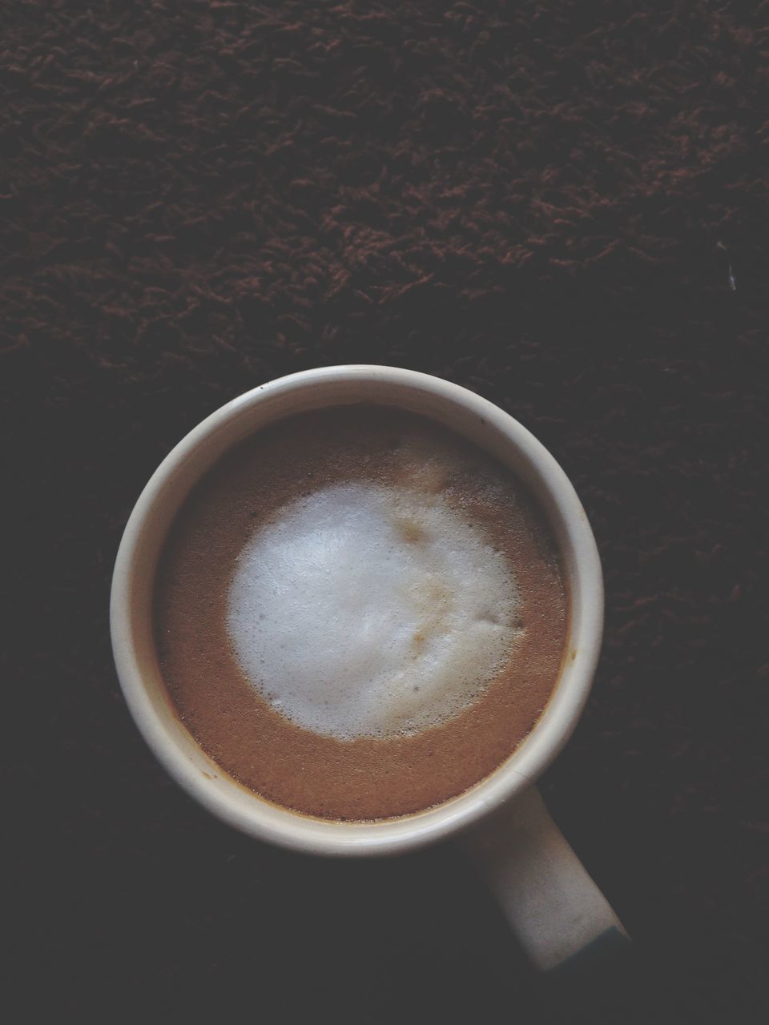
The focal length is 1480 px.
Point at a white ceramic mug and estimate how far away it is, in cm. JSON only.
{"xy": [493, 801], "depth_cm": 24.7}
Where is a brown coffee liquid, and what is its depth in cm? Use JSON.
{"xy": [241, 703], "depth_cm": 26.3}
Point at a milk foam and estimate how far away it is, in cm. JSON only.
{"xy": [370, 611], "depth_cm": 25.8}
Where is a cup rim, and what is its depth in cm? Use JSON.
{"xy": [438, 815], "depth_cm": 25.1}
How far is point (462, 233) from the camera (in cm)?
32.6
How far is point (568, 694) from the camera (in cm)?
25.2
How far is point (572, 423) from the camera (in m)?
0.32
